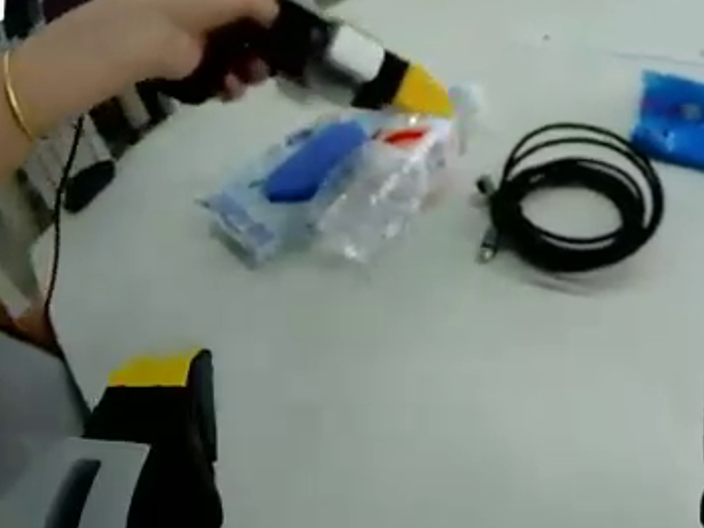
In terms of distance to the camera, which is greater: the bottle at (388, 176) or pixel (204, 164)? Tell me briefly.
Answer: Measured from the camera, the farther of the bottle at (388, 176) and pixel (204, 164) is pixel (204, 164).
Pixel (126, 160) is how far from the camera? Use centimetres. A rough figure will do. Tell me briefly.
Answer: From the lens, pixel (126, 160) is about 57 centimetres away.
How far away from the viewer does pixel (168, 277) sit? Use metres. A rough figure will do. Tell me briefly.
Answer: Pixel (168, 277) has a depth from the camera of 0.35 metres.
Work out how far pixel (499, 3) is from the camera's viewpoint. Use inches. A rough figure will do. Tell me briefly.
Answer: In this image, the depth of pixel (499, 3) is roughly 21 inches.
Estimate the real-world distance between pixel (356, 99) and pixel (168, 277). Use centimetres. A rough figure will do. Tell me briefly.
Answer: Between pixel (356, 99) and pixel (168, 277), the distance is 23 centimetres.
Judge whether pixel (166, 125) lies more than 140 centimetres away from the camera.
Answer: No
